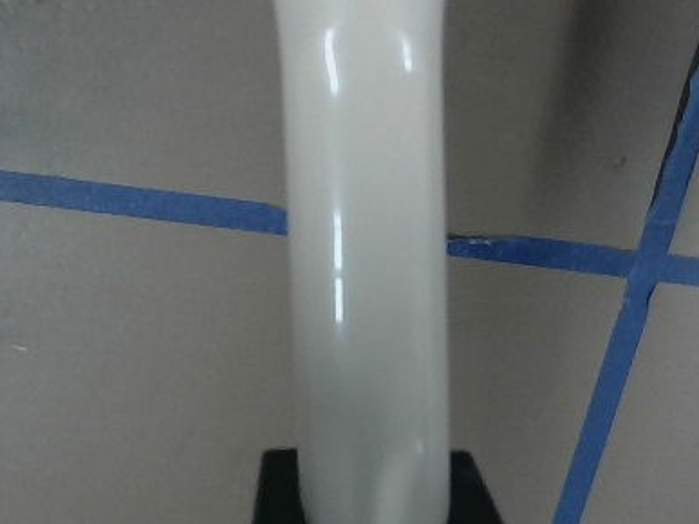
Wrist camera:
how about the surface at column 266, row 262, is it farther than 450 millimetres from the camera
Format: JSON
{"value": false}
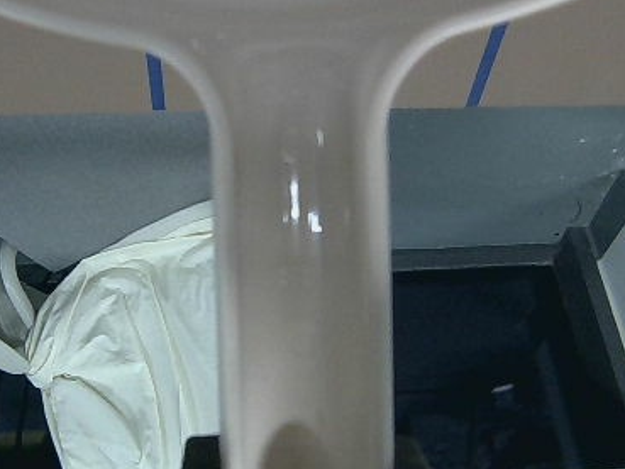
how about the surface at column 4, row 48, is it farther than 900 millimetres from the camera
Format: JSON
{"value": false}
